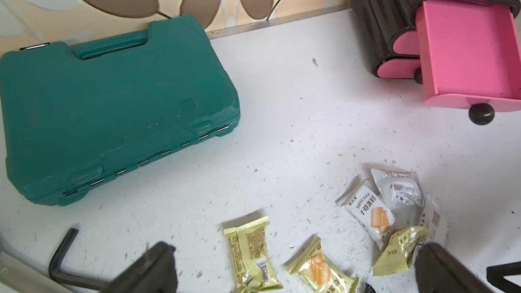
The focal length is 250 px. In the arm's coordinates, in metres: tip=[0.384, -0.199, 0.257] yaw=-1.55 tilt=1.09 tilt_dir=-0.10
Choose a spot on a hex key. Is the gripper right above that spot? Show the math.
Hex key: at (62, 249)
Going straight down, the gripper lands at: (253, 284)
Offset right in the picture: about -0.200 m
Offset up in the picture: about 0.027 m
Picture right, in the arm's axes = (cos(yaw), sin(yaw)) = (cos(-1.55), sin(-1.55)) = (0.021, -1.000)
Picture up, in the arm's axes = (-sin(yaw), cos(yaw)) = (1.000, 0.021)
Move = offset right * picture right + offset up * picture up = -0.200 * (0.021, -1.000) + 0.027 * (1.000, 0.021) = (0.023, 0.201) m
New position = tip + move = (0.384, -0.199) + (0.023, 0.201) = (0.407, 0.002) m
Distance to move = sqrt(0.023^2 + 0.201^2) = 0.202 m
Lined up (within 0.02 m)? 0.202 >= 0.02, so no
